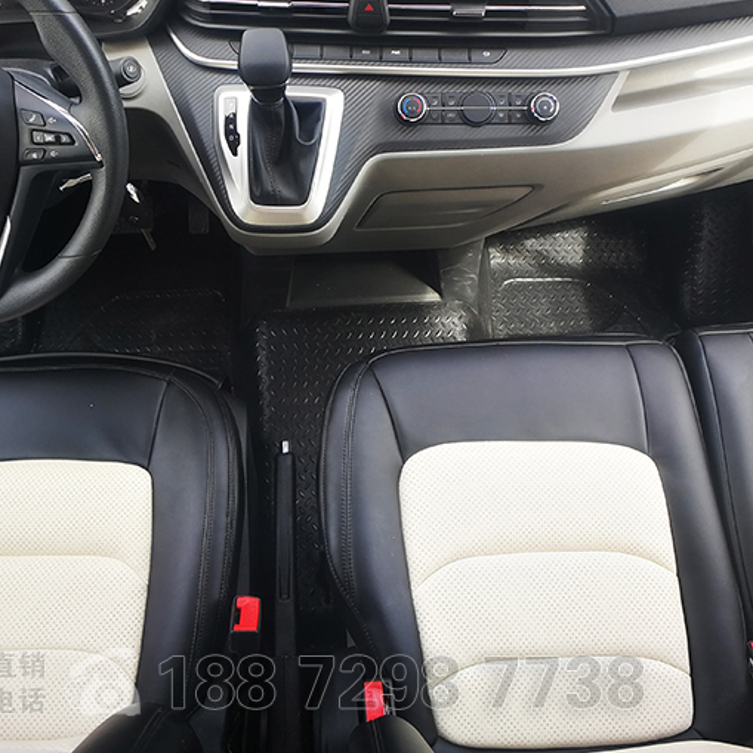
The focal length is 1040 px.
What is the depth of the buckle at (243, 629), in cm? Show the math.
Edge pixels: (245, 595), (243, 656)
Physical size ≈ 6.8 cm
Apparent size = √((245 − 243)² + (656 − 595)²) = 61 px
Depth = focal length × physical size / apparent size = 1040 × 6.8 / 61 = 115.9 cm
